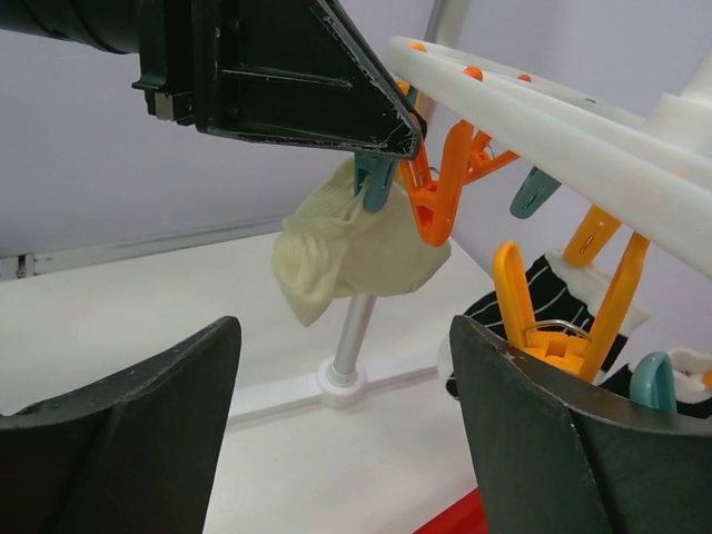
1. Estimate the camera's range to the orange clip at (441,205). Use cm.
18.6
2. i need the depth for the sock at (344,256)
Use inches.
9.3
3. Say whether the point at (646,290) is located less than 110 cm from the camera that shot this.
Yes.
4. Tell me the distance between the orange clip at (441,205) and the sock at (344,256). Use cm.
6.8
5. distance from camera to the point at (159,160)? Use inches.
26.0
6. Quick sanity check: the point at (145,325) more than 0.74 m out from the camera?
No.
